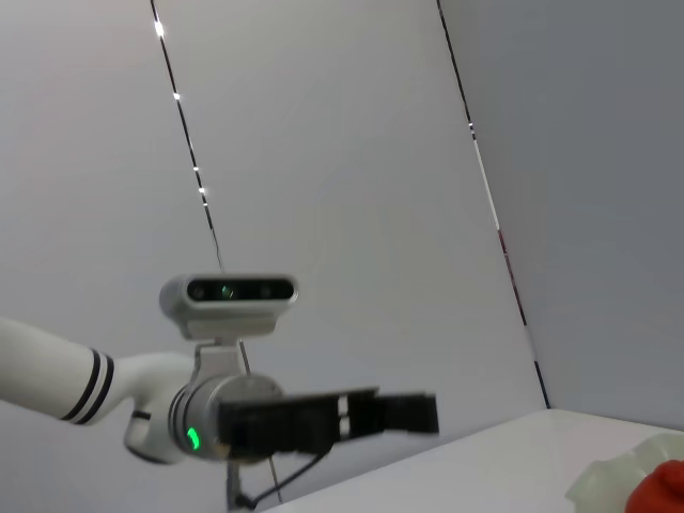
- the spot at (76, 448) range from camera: 790 mm
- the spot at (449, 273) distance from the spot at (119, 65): 531 mm
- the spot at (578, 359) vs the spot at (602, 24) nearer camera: The spot at (602, 24)
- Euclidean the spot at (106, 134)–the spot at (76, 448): 394 mm
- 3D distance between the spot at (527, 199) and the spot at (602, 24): 255 mm
